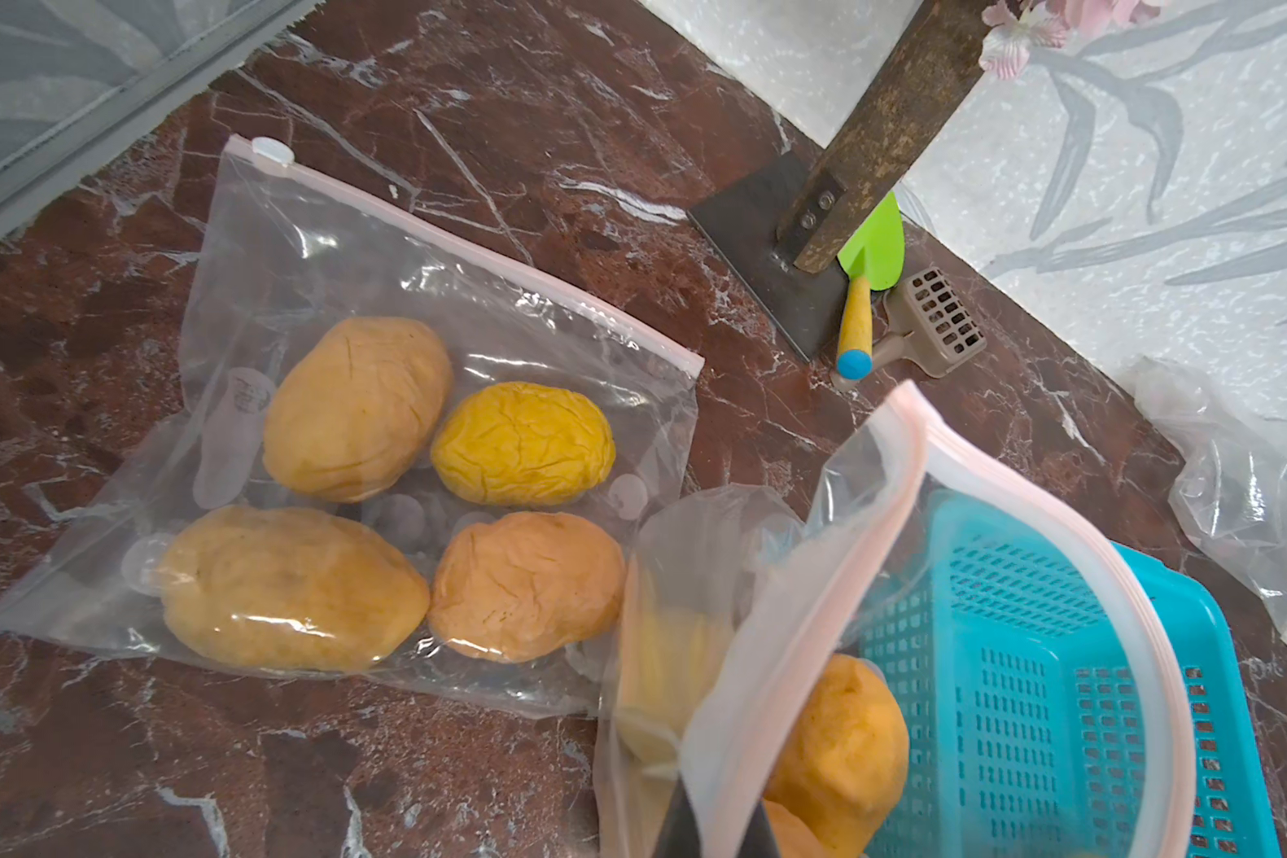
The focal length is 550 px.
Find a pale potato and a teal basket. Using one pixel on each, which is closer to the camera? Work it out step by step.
Pale potato: at (359, 398), depth ≈ 22.7 cm
Teal basket: at (989, 639), depth ≈ 41.6 cm
Compare the depths: 22.7 < 41.6
Closer to the camera: pale potato
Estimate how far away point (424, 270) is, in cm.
29.9
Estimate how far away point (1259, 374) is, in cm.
58.4
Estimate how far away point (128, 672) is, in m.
0.218
